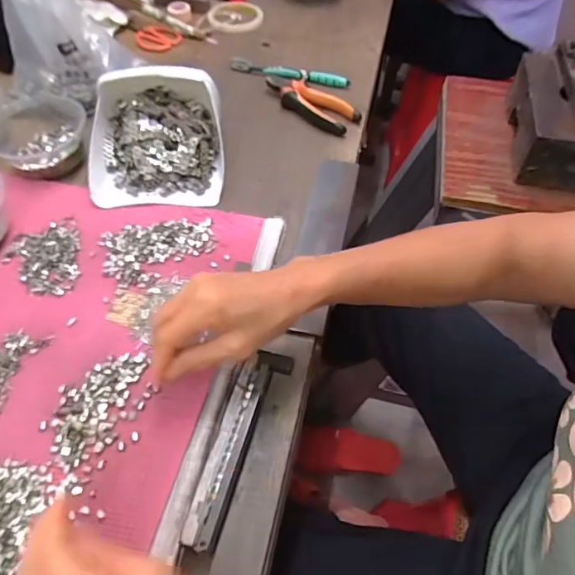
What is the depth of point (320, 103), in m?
0.668
